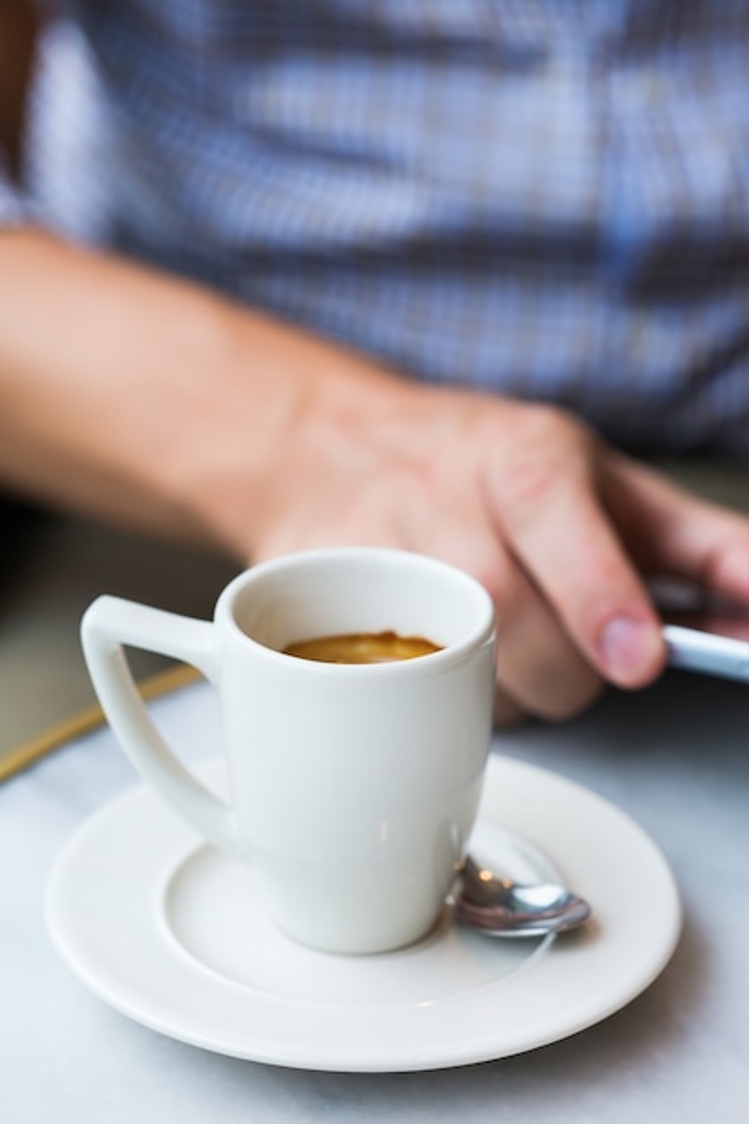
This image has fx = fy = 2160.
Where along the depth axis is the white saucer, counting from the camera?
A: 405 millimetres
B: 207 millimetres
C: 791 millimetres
A

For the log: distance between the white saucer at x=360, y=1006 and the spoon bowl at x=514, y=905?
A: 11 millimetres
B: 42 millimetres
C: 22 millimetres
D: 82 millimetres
B

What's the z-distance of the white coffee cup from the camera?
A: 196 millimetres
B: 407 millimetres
B

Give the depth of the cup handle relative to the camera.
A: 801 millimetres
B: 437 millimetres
B

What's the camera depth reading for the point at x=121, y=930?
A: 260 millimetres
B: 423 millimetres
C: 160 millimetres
B

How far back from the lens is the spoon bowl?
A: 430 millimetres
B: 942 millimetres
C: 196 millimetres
A

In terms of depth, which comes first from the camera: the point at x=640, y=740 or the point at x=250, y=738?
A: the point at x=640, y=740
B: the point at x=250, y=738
B

